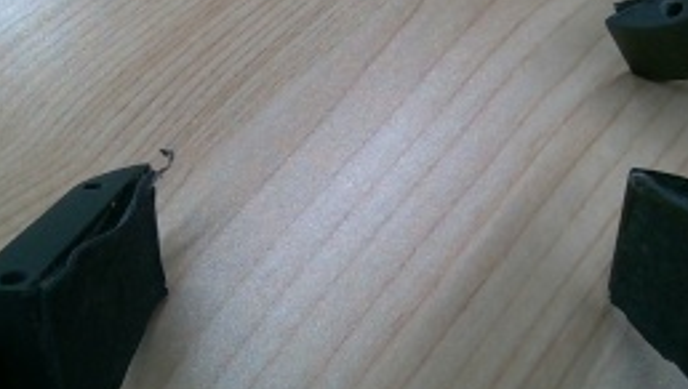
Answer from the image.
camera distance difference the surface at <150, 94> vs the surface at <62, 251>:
2 inches
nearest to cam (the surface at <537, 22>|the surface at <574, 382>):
the surface at <574, 382>
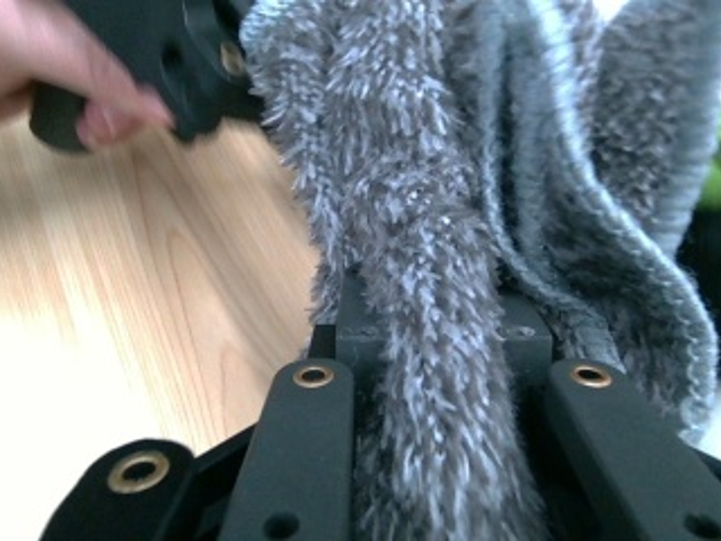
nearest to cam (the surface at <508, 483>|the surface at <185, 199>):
the surface at <508, 483>
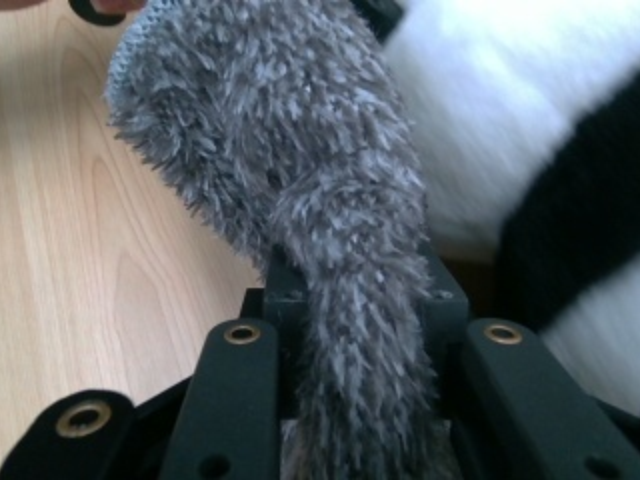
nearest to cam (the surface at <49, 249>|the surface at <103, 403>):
the surface at <103, 403>
